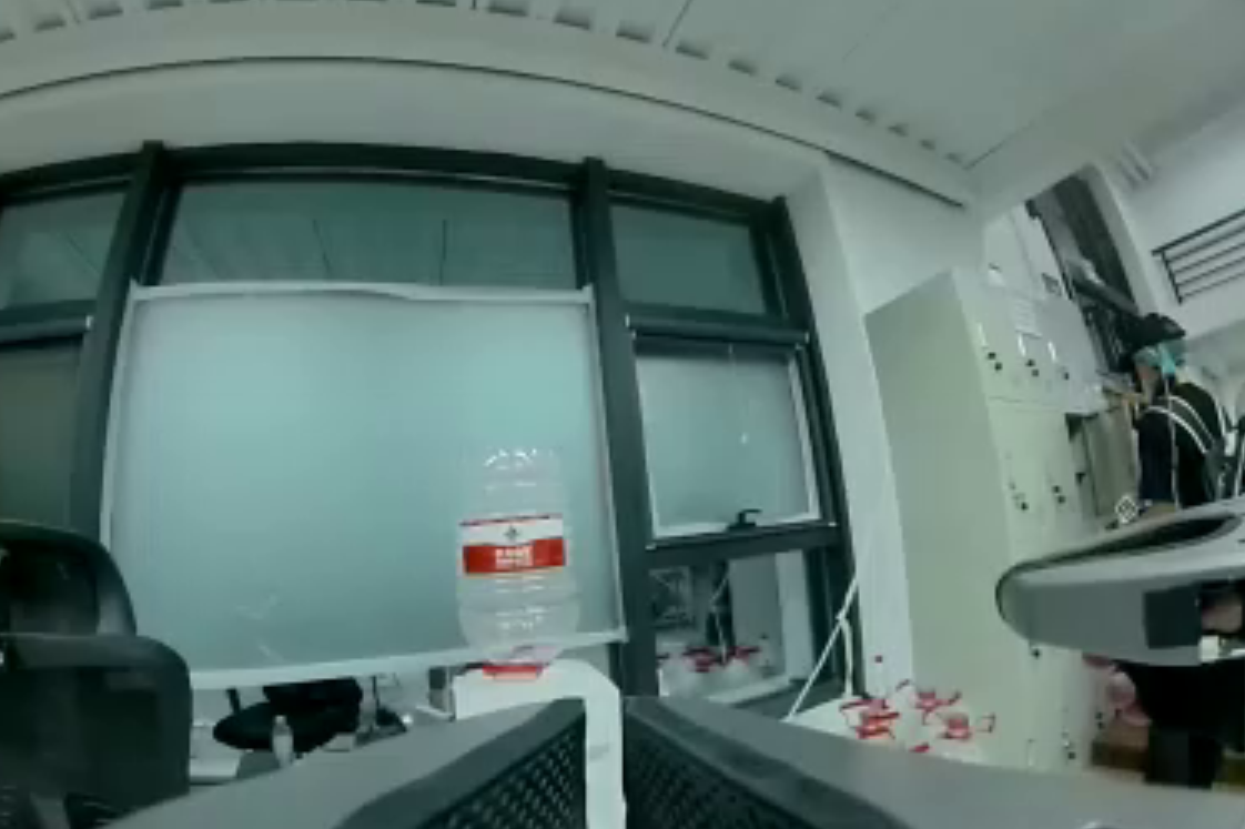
Query: Let me know the length of the bottle at column 517, row 604.
Result: ~40.5 cm.
Query: Depth to the bottle at column 517, row 604, please.
Result: ~88.1 cm.
Query: In the real world, how wide is the bottle at column 517, row 604?
Result: ~20.5 cm.
